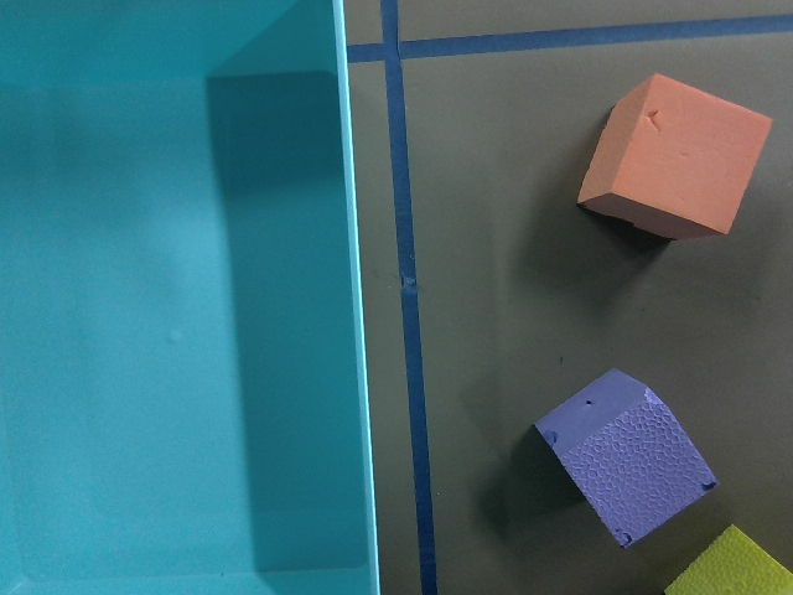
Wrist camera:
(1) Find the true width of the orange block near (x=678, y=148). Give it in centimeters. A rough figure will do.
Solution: Something like 8 centimeters.
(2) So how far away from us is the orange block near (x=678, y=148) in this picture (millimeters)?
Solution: Depth: 281 millimeters.
